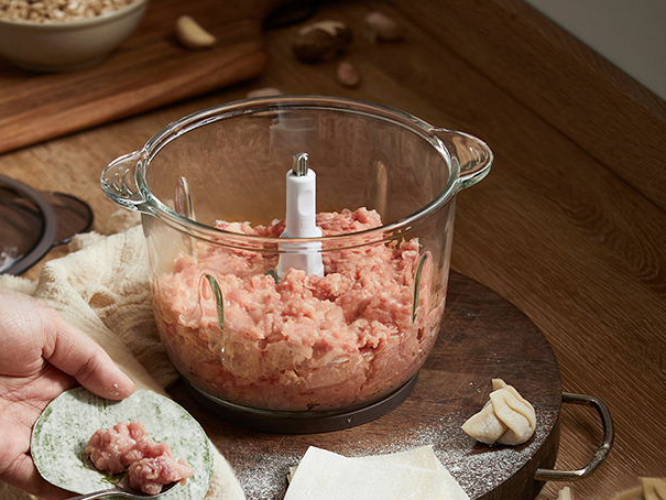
Operator: Compared with the minced meat at pixel column 301, row 321, is the white ceramic bowl at pixel column 55, row 34 farther from the camera?
A: Yes
B: No
Robot: A
Operator: What's the depth of the point at column 28, row 136 in this frame?
A: 1.159 m
B: 1.939 m
C: 0.693 m
D: 0.414 m
Robot: A
Operator: Does the point at column 504, row 12 lie beyond 0.78 m of the camera?
A: Yes
B: No
Robot: A
Operator: So is the point at column 71, row 120 further from the camera than 0.5 m, would you say?
A: No
B: Yes
Robot: B
